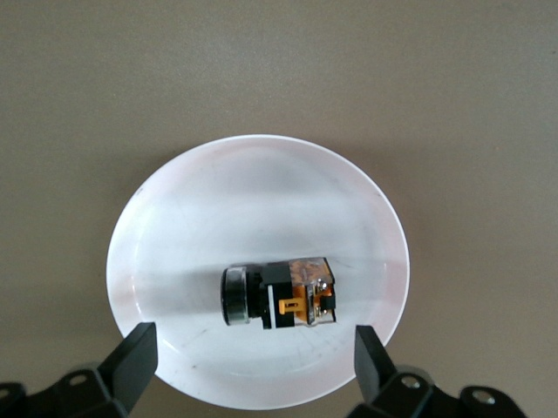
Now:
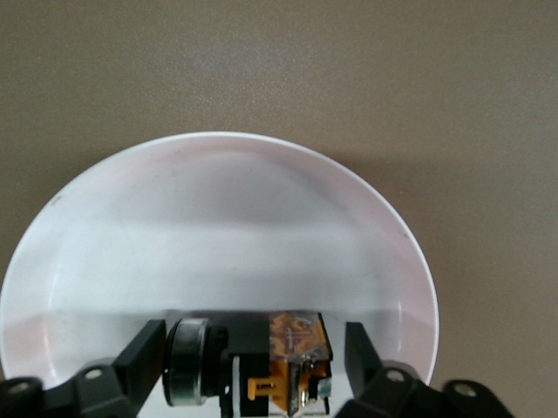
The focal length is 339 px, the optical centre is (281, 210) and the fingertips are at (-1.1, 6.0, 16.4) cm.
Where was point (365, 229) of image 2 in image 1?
[352, 194]
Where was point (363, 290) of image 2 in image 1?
[354, 238]
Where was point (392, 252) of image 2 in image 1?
[372, 209]
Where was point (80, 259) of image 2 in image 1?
[152, 233]
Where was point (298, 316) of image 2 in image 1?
[309, 261]
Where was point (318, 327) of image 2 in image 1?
[324, 266]
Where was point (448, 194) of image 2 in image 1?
[411, 163]
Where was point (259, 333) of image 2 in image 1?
[283, 271]
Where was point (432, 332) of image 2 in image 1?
[404, 264]
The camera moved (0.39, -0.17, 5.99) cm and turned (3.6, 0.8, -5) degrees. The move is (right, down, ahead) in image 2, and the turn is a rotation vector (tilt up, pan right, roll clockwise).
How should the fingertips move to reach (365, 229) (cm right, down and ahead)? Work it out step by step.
In image 1: (352, 194)
Lens distortion: small
Corrected for the turn = (352, 194) rotated by (-3.6, -0.8, 5) degrees = (347, 221)
Shift in x = 347 - 365 = -18 px
Pixels from centre = 347 - 281 = 66 px
Depth = (focal length * move right - pixels from centre * move ahead) / shift = (339 * 0.39 - 66 * 5.99) / (-18) = (132.21 - 395.34) / (-18) = -263.13 / (-18) = 14.6 cm
Right of the camera = (x - centre x) * depth / focal length = (365 - 281) * 14.6 / 339 = 3.6 cm
Down from the camera = (y - centre y) * depth / focal length = (229 - 210) * 14.6 / 339 = 0.8 cm
From the fingertips = (right, down, depth) - fingertips = (3.6, 0.8, 14.6) - (-1.1, 6.0, 16.4) = (4.7, -5.2, -1.8) cm
Between the fingers? no
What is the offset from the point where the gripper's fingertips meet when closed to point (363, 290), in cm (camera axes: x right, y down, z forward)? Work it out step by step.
In image 1: (354, 238)
Lens distortion: small
Corrected for the turn = (354, 238) rotated by (-3.6, -0.8, 5) degrees = (346, 266)
Shift in y = 266 - 290 = -24 px
Pixels from centre = 266 - 210 = 56 px
Depth = (focal length * move down - pixels from centre * move ahead) / shift = (339 * (-0.17) - 56 * 5.99) / (-24) = (-57.63 - 335.44) / (-24) = -393.07 / (-24) = 16.4 cm
Right of the camera = (x - centre x) * depth / focal length = (363 - 281) * 16.4 / 339 = 4.0 cm
Down from the camera = (y - centre y) * depth / focal length = (290 - 210) * 16.4 / 339 = 3.9 cm
From the fingertips = (right, down, depth) - fingertips = (4.0, 3.9, 16.4) - (-1.1, 6.0, 16.4) = (5.1, -2.1, 0.0) cm
Between the fingers? no
